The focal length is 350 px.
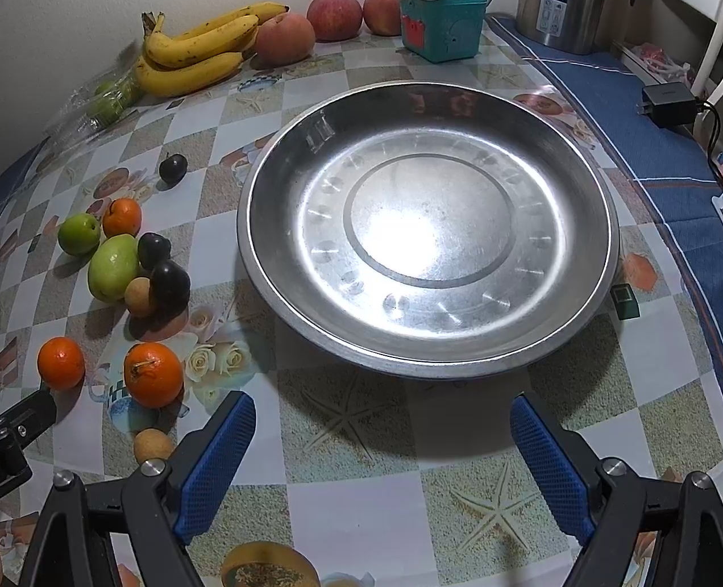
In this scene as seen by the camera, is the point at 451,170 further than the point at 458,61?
No

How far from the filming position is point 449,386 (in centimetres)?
17.0

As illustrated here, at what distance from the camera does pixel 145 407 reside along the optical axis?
0.16 meters

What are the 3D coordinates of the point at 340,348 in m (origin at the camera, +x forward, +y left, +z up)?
(0.152, 0.009, -0.024)

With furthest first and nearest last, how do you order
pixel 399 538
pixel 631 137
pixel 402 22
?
pixel 402 22
pixel 631 137
pixel 399 538

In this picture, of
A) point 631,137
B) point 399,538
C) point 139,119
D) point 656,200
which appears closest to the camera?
point 399,538

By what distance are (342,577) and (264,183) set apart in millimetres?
231

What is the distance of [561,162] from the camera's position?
0.682ft

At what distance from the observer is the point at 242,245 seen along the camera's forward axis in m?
0.18

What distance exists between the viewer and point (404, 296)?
0.20 metres

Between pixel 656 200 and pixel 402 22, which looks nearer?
pixel 656 200

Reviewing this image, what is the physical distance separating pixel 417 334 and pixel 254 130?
23.9 centimetres

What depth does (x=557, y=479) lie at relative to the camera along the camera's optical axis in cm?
6.9

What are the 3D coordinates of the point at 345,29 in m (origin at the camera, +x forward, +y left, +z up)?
(0.358, 0.025, 0.343)

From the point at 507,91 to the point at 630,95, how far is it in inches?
7.98

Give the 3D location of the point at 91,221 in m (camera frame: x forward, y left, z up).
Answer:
(0.235, 0.239, 0.064)

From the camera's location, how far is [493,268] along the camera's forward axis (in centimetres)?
19.9

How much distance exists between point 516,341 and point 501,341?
0.01 m

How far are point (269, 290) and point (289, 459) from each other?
0.284 feet

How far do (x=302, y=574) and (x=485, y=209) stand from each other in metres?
0.24

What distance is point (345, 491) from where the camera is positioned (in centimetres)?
15.0

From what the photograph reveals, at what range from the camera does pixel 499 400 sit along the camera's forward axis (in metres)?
0.16

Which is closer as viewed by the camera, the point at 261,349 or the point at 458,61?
the point at 261,349
